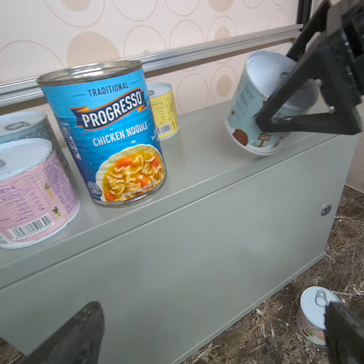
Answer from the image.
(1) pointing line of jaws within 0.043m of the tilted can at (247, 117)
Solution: no
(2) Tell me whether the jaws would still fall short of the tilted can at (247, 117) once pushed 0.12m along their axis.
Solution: yes
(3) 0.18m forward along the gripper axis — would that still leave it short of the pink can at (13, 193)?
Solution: no
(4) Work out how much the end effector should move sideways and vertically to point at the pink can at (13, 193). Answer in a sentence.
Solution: To line the gripper up with the pink can at (13, 193), it should move 0.152m left and 0.006m up.
